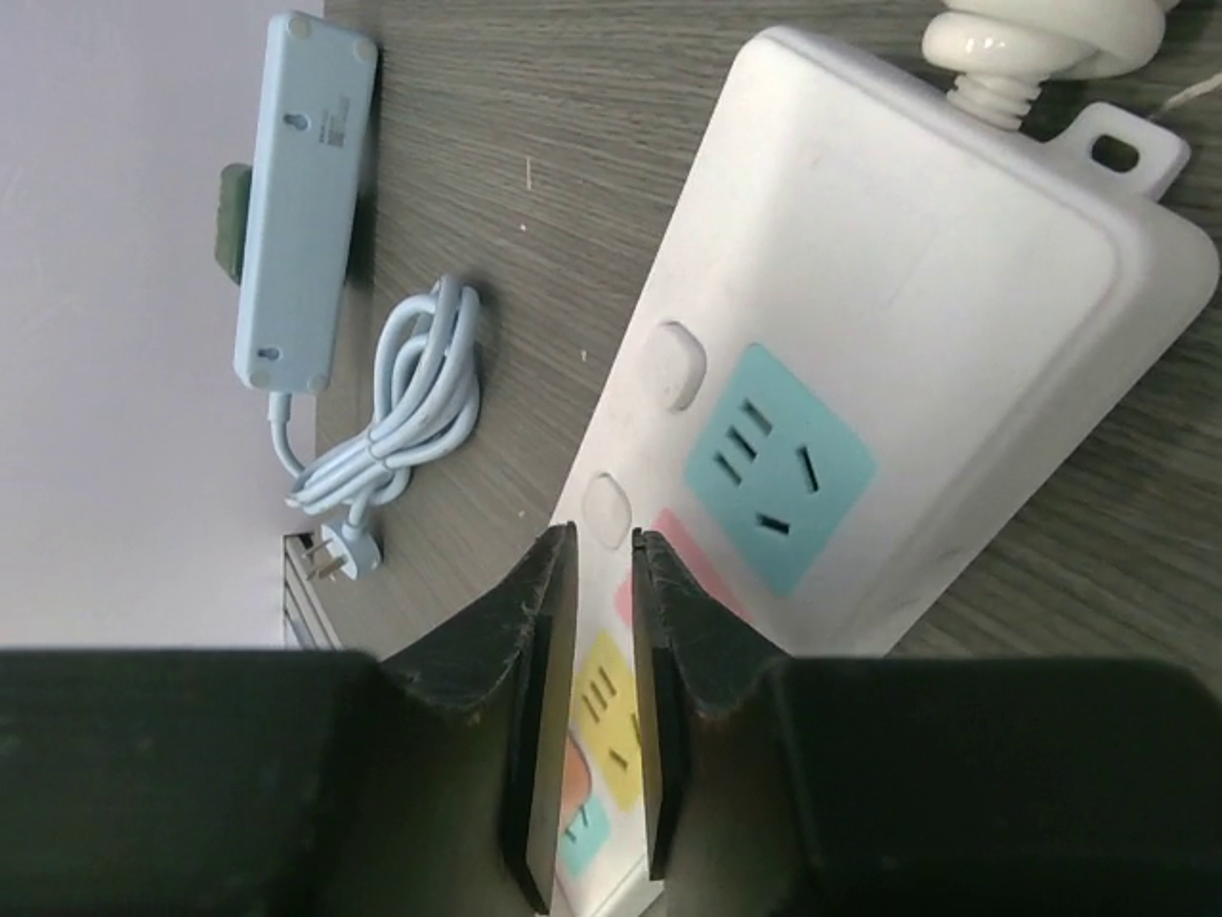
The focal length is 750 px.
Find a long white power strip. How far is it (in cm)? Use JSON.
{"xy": [902, 300], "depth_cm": 10.7}
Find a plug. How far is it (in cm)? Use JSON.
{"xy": [346, 549], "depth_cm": 39.8}
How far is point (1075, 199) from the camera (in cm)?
8.7
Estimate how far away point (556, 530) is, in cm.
14.2
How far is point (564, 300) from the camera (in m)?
0.24
